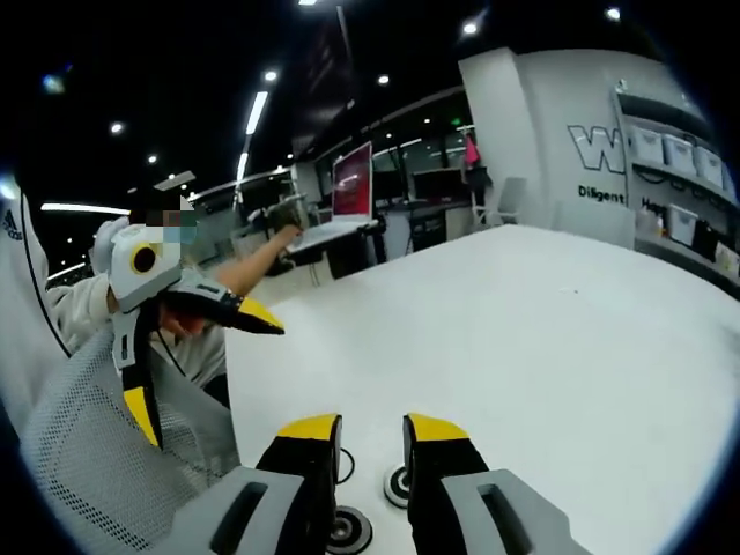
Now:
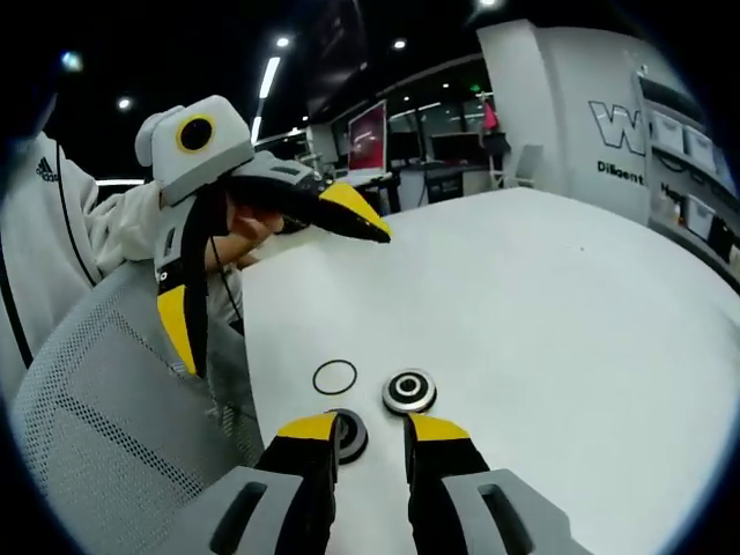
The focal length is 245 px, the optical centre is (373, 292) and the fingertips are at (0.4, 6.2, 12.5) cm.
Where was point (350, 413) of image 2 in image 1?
[352, 510]
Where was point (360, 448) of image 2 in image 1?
[364, 545]
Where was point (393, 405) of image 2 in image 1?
[396, 500]
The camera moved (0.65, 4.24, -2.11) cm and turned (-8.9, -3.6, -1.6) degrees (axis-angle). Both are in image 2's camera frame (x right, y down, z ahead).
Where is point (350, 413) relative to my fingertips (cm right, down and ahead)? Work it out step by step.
Match in image 1: (352, 510)
Lens distortion: too large to triangulate
Depth by eye ≈ 16.5 cm
Right of the camera ≈ -1.7 cm
Down from the camera ≈ 8.9 cm
Offset = (right, down, depth) - fingertips = (-1.7, 8.9, 16.5) - (0.4, 6.2, 12.5) = (-2.1, 2.7, 4.0) cm
Between the fingers? no
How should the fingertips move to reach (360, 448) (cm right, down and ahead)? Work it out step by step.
Match in image 1: (364, 545)
Lens distortion: too large to triangulate
Depth by eye ≈ 14.7 cm
Right of the camera ≈ -0.9 cm
Down from the camera ≈ 11.0 cm
Offset = (right, down, depth) - fingertips = (-0.9, 11.0, 14.7) - (0.4, 6.2, 12.5) = (-1.3, 4.8, 2.2) cm
Between the fingers? no
